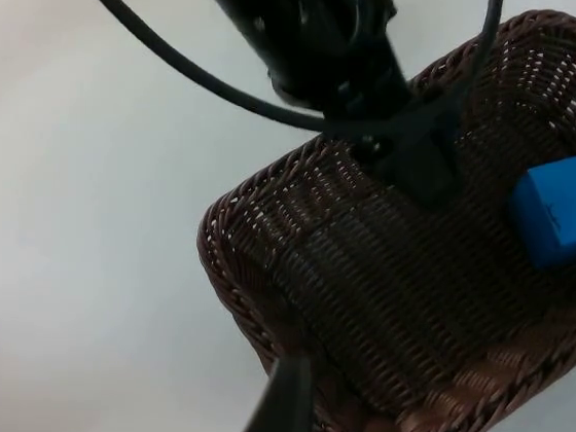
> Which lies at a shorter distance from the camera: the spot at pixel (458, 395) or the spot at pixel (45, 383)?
The spot at pixel (458, 395)
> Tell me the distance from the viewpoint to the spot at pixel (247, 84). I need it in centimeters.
48.9 cm
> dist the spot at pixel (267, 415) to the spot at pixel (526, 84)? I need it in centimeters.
41.5 cm
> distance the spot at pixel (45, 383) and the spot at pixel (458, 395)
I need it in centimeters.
26.2 cm
